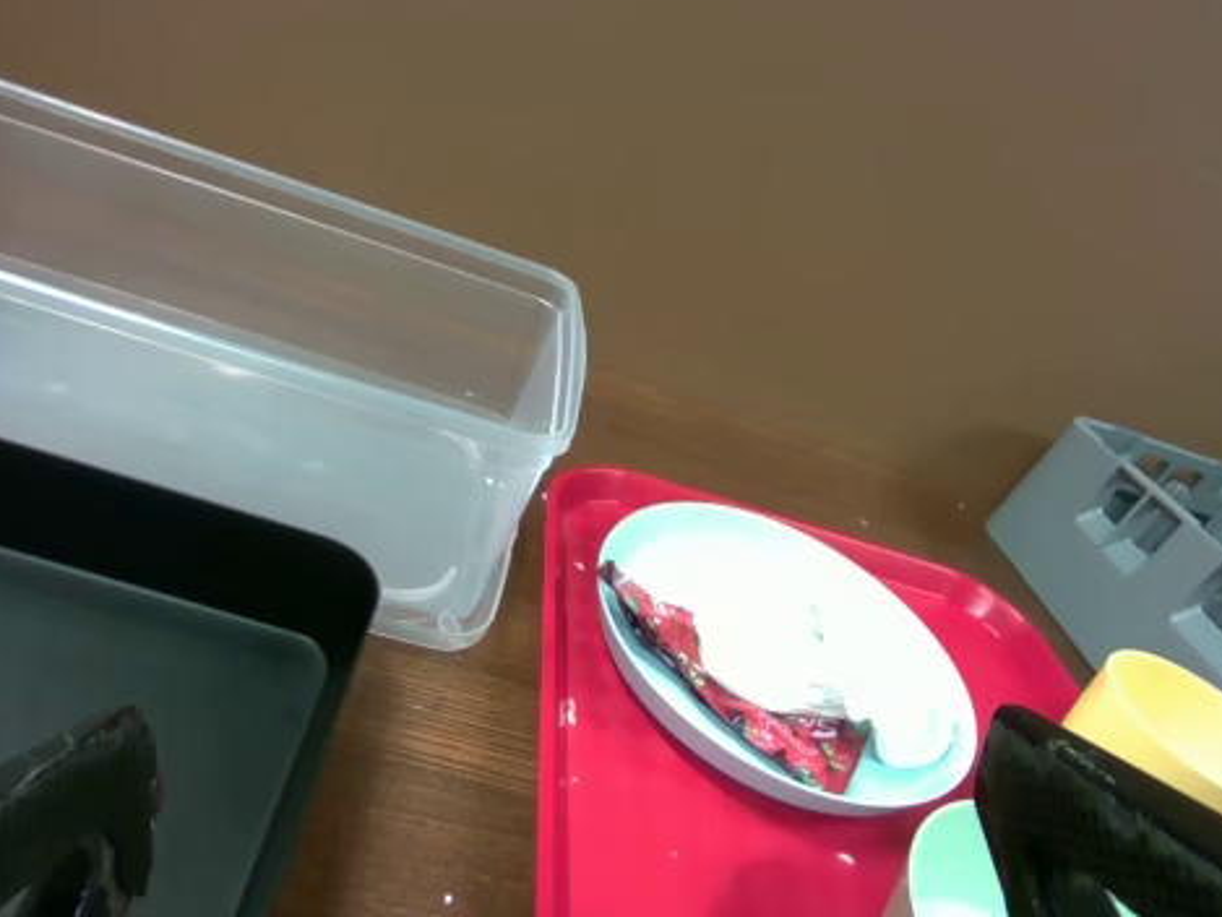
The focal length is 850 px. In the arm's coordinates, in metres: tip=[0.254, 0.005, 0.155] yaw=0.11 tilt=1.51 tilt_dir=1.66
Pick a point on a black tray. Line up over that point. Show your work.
Black tray: pixel (1, 660)
Spot straight below the gripper: below the picture
Offset right in the picture ≈ -0.132 m
Offset up in the picture ≈ 0.128 m
Picture right, in the arm's axes = (cos(yaw), sin(yaw)) = (cos(0.11), sin(0.11)) = (0.994, 0.110)
Picture up, in the arm's axes = (-sin(yaw), cos(yaw)) = (-0.110, 0.994)
Move = offset right × picture right + offset up × picture up = -0.132 × (0.994, 0.110) + 0.128 × (-0.110, 0.994) = (-0.145, 0.113) m
Target = tip + move = (0.254, 0.005) + (-0.145, 0.113) = (0.109, 0.118) m
Length of the move = √((-0.145)² + 0.113²) = 0.184 m
Already lined up (within 0.02 m)? 0.184 ≥ 0.02, so no
